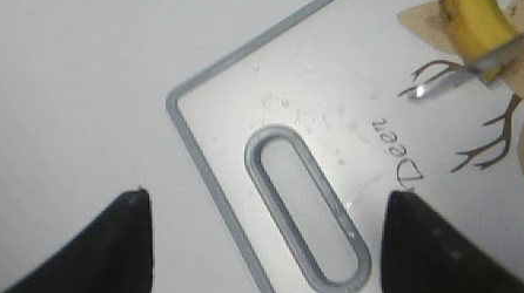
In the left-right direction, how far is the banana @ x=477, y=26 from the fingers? The off-center distance of the banana @ x=477, y=26 from the gripper centerline is 119 mm right.
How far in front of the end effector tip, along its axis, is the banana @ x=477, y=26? For the fingertips to be even with the banana @ x=477, y=26, the arm must advance 209 mm.
